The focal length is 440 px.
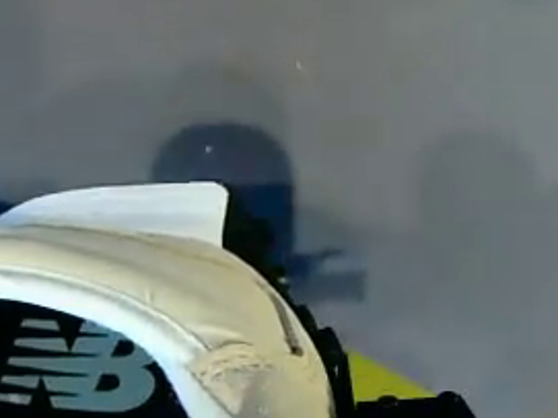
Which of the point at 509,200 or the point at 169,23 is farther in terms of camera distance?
the point at 509,200

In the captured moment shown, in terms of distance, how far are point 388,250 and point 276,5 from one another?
0.143 meters

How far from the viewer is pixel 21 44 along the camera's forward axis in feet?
0.623

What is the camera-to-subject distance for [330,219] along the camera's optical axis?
0.224m

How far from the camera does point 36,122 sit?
0.649ft

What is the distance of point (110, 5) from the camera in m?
0.193

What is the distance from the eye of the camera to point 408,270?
23.4cm

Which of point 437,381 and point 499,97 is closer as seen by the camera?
point 499,97

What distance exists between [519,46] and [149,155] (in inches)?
8.78

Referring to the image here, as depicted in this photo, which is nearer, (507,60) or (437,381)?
(507,60)

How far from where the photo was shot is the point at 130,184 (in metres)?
0.209

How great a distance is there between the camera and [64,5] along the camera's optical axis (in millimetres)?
190

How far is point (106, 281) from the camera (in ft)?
0.256

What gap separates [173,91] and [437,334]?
0.203 metres

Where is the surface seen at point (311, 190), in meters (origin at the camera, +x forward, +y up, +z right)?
(0.221, 0.009, 0.017)

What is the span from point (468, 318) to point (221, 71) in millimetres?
203

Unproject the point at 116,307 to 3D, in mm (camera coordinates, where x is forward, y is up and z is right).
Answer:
(75, -18, -30)
